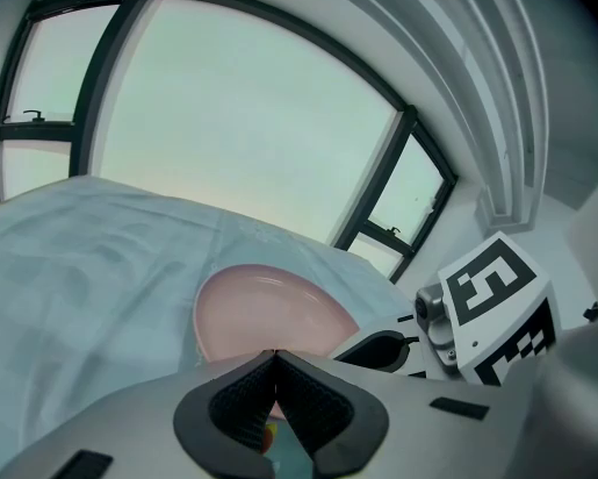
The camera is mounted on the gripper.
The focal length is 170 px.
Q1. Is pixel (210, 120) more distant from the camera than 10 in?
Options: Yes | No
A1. Yes

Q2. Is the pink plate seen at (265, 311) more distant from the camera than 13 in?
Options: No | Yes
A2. No

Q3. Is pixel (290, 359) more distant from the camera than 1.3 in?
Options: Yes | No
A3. Yes

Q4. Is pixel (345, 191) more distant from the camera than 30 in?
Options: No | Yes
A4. Yes

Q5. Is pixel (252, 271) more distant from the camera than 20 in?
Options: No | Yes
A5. No

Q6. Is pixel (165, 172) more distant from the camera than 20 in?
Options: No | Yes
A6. Yes

